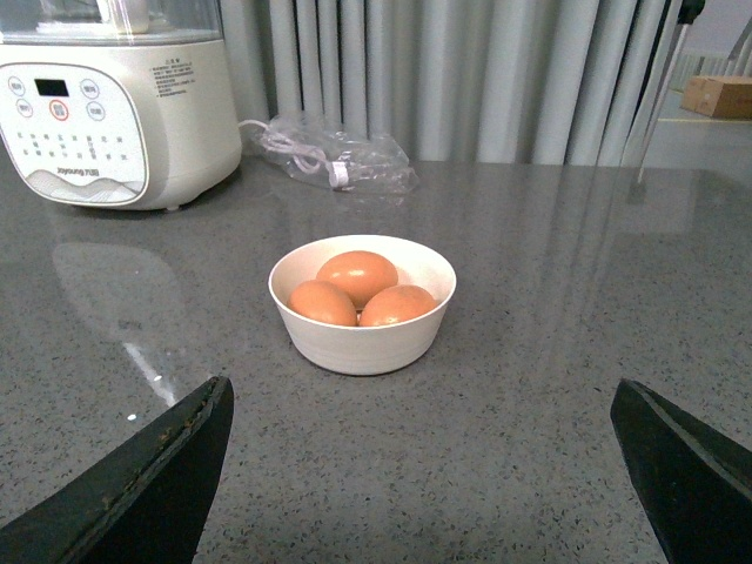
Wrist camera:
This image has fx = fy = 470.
Q1. I need the approach-axis distance from the fingertips to the egg at pixel [403, 302].
A1. Roughly 0.162 metres.

